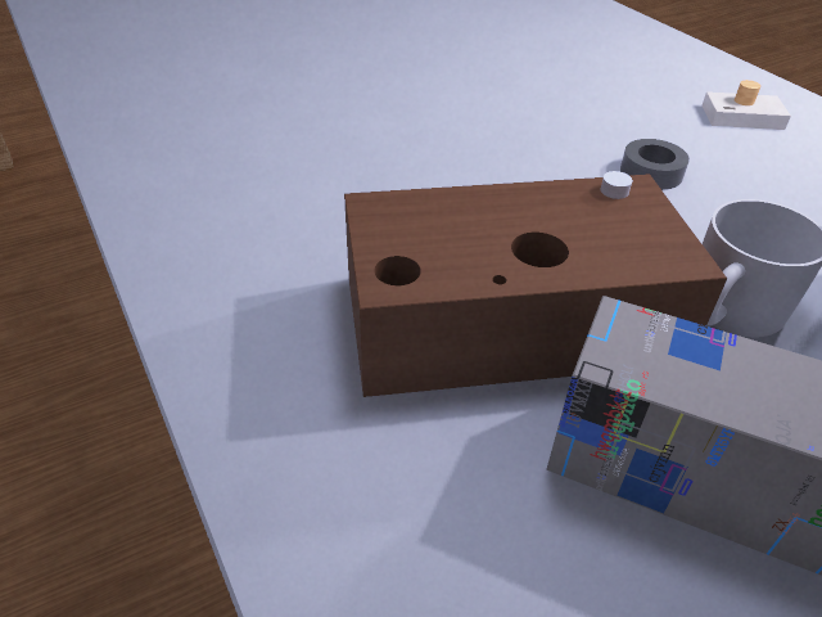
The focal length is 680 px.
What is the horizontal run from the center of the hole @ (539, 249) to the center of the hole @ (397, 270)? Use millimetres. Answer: roughly 87 mm
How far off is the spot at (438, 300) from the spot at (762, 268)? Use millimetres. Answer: roughly 207 mm
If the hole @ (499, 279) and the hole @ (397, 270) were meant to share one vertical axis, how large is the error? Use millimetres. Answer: roughly 58 mm
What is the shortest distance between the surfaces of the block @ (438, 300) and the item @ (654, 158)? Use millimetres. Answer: roughly 105 mm
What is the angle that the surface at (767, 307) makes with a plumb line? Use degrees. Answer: roughly 3 degrees
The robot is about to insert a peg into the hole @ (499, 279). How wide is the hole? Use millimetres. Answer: roughly 8 mm
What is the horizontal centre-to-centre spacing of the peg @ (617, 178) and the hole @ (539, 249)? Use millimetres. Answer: roughly 87 mm
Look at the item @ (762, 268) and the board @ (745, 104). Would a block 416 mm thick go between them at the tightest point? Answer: no
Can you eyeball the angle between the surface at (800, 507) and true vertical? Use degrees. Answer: roughly 0 degrees
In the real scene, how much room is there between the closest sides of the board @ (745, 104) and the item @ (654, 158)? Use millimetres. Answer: roughly 96 mm
